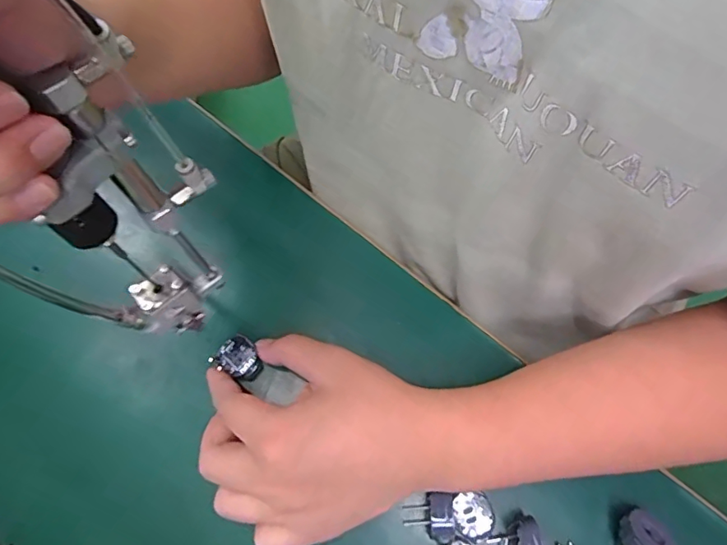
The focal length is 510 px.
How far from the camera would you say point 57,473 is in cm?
33.6

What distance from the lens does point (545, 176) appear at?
0.766 feet

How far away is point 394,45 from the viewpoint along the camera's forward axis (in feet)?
0.788

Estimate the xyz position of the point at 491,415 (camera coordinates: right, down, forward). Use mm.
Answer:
(70, 77, 275)

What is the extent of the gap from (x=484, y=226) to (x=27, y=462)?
320mm

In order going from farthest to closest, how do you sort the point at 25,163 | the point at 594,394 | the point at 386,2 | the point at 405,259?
the point at 405,259 > the point at 594,394 > the point at 386,2 > the point at 25,163

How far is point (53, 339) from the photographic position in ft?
1.250

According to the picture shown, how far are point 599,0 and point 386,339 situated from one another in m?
0.236

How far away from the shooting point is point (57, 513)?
324 mm

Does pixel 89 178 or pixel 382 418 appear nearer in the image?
pixel 89 178

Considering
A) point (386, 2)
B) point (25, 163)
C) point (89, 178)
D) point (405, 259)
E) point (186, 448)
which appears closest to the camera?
point (25, 163)

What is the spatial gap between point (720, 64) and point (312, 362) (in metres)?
0.251

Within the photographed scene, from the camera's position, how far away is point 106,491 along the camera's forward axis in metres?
0.332

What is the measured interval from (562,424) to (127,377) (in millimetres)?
289

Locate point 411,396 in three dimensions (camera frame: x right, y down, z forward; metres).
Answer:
(0.028, 0.069, 0.285)

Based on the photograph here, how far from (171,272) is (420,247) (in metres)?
0.164

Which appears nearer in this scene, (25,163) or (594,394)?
(25,163)

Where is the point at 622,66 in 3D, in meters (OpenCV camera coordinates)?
(0.094, -0.075, 0.173)

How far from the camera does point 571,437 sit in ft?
0.896

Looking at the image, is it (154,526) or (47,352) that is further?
(47,352)

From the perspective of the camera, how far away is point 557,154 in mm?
220

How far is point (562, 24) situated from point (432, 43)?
0.063 meters

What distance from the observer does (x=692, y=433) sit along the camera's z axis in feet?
0.901
